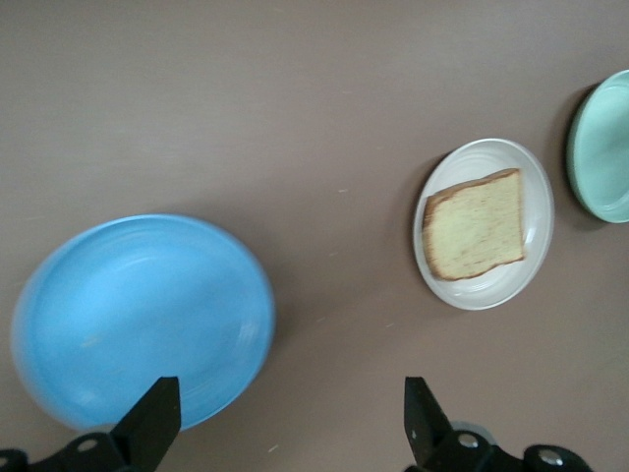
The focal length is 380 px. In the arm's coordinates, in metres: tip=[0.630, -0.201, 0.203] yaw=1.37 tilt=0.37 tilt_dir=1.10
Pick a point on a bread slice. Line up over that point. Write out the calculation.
Bread slice: at (473, 218)
Spot straight below the gripper: (229, 271)
Offset right in the picture ≈ 0.280 m
Offset up in the picture ≈ 0.032 m
Picture right, in the arm's axes = (cos(yaw), sin(yaw)) = (cos(1.37), sin(1.37)) = (0.199, 0.980)
Picture up, in the arm's axes = (-sin(yaw), cos(yaw)) = (-0.980, 0.199)
Move = offset right × picture right + offset up × picture up = 0.280 × (0.199, 0.980) + 0.032 × (-0.980, 0.199) = (0.024, 0.281) m
Target = tip + move = (0.630, -0.201) + (0.024, 0.281) = (0.654, 0.080) m
Distance to move = √(0.024² + 0.281²) = 0.282 m
Lined up before moving (within 0.02 m)? 0.282 ≥ 0.02, so no
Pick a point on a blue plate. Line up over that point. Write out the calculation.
Blue plate: at (147, 297)
Spot straight below the gripper: (229, 271)
Offset right in the picture ≈ -0.073 m
Offset up in the picture ≈ -0.017 m
Picture right, in the arm's axes = (cos(yaw), sin(yaw)) = (cos(1.37), sin(1.37)) = (0.199, 0.980)
Picture up, in the arm's axes = (-sin(yaw), cos(yaw)) = (-0.980, 0.199)
Move = offset right × picture right + offset up × picture up = -0.073 × (0.199, 0.980) + (-0.017) × (-0.980, 0.199) = (0.002, -0.075) m
Target = tip + move = (0.630, -0.201) + (0.002, -0.075) = (0.632, -0.276) m
Distance to move = √(0.002² + (-0.075)²) = 0.075 m
Lined up before moving (within 0.02 m)? 0.075 ≥ 0.02, so no
